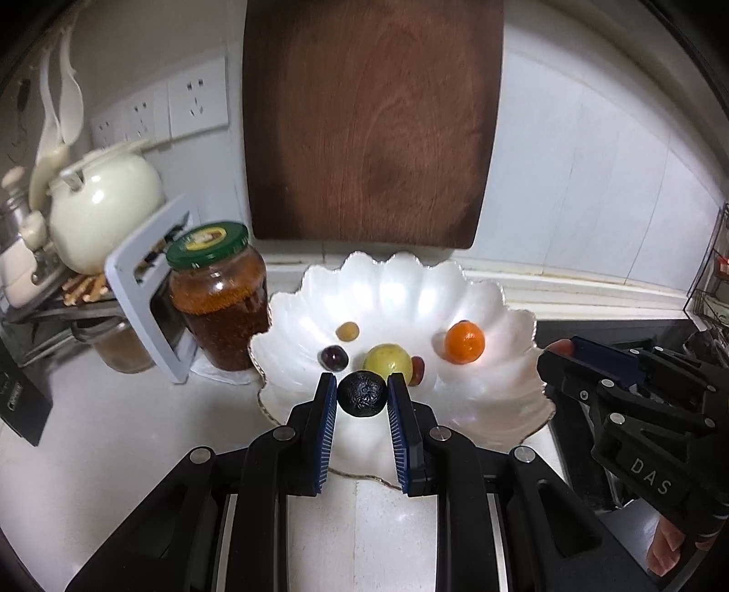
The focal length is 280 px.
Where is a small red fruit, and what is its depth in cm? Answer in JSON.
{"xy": [418, 368], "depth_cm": 27.4}
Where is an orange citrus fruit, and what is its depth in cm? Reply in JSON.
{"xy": [465, 343], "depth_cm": 27.6}
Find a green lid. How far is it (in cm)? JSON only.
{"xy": [220, 249], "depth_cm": 20.9}
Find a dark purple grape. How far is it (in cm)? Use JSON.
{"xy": [334, 356], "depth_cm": 27.5}
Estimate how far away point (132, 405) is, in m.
0.235
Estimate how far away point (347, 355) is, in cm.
28.4
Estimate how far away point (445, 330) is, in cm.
33.4
